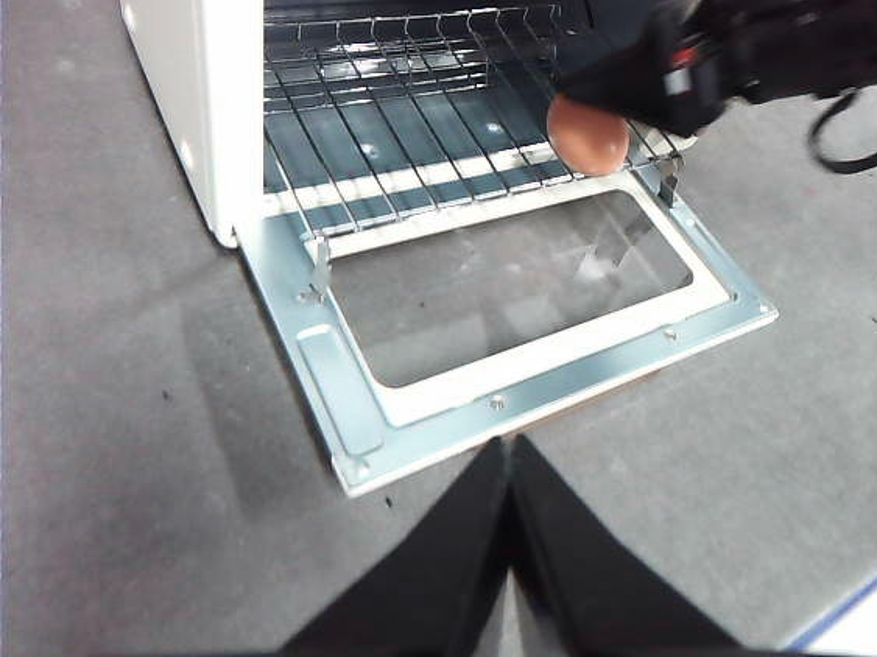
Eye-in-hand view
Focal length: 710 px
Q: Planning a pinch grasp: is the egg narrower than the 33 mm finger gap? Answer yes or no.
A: No.
